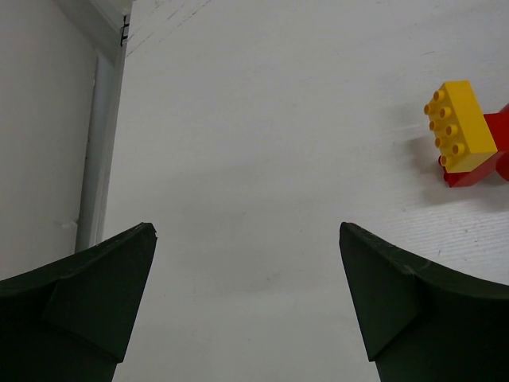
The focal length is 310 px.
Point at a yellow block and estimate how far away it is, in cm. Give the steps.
Position in the image: (464, 139)
Edges: (441, 86), (473, 168)
Size in the image = sqrt((473 - 441)**2 + (168 - 86)**2) = 88 px
Actual size ~ 6.7 cm
Depth = focal length * actual size / size in the image = 310 * 6.7 / 88 = 23.6 cm
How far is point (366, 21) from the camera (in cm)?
36.7
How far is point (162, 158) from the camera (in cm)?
38.2
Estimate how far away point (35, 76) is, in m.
0.433
